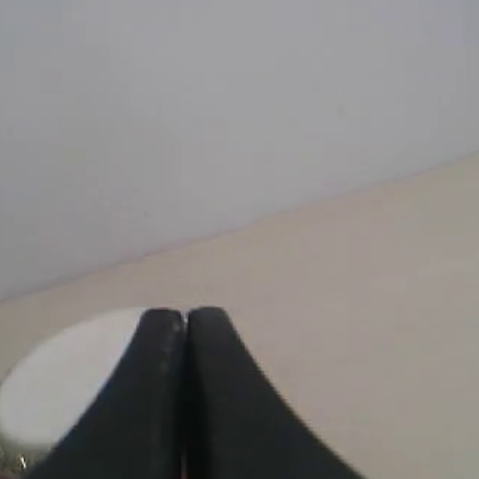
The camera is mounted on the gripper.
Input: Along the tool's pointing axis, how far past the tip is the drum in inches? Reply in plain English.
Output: Along where the gripper points, the separation between its tips and the drum is 7.3 inches.
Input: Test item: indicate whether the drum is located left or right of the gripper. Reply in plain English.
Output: Relative to the end effector, the drum falls on the left.
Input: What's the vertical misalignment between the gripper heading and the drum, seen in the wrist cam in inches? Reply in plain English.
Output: The up/down move of the end effector in its own frame that lines it up with the drum is 6.2 inches down.
